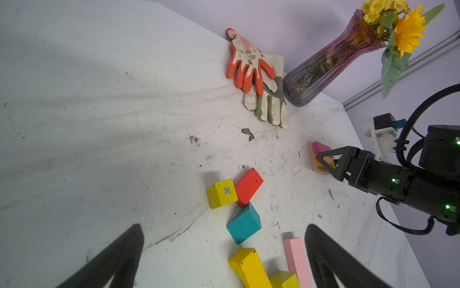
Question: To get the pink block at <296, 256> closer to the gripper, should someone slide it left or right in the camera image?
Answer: left

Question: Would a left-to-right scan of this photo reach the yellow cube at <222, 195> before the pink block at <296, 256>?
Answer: yes

